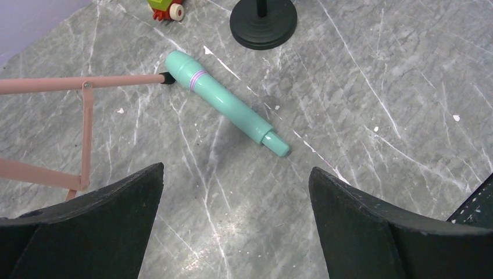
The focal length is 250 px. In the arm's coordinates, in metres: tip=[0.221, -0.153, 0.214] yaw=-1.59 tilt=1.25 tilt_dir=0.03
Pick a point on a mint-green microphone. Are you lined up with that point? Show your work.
Mint-green microphone: pixel (187, 71)
Going straight down, the gripper lands at: (261, 207)
Error right in the picture ≈ -0.106 m
Error up in the picture ≈ 0.194 m
Picture right, in the arm's axes = (cos(yaw), sin(yaw)) = (cos(-1.59), sin(-1.59)) = (-0.019, -1.000)
Picture up, in the arm's axes = (-sin(yaw), cos(yaw)) = (1.000, -0.019)
Move = error right × picture right + error up × picture up = -0.106 × (-0.019, -1.000) + 0.194 × (1.000, -0.019) = (0.196, 0.102) m
Goal = tip + move = (0.221, -0.153) + (0.196, 0.102) = (0.417, -0.051) m
Length of the move = √(0.196² + 0.102²) = 0.221 m
Lined up (within 0.02 m)? 0.221 ≥ 0.02, so no
